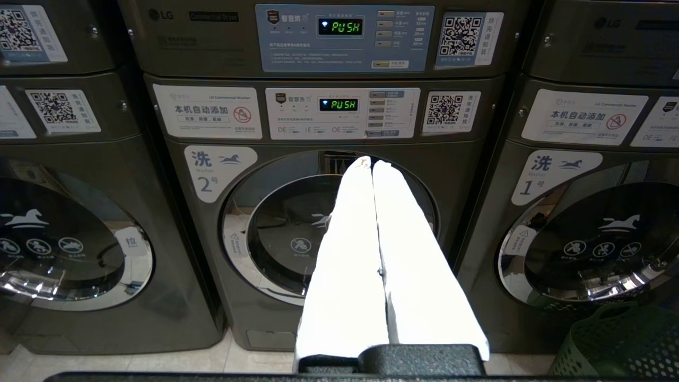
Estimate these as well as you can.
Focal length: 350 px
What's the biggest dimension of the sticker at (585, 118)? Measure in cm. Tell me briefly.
Looks like 19.4 centimetres.
